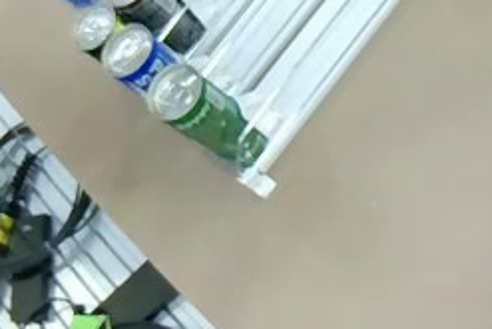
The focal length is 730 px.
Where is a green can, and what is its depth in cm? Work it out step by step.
Location: (184, 100)
Edges: (192, 138), (224, 94)
Span in pixels = sqrt((224 - 192)^2 + (138 - 94)^2) = 54 px
Actual span: about 4.5 cm
Depth = focal length * actual span / span in pixels = 730 * 4.5 / 54 = 60.8 cm
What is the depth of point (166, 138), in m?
0.753
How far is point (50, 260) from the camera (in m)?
0.923
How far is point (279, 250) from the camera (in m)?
0.657
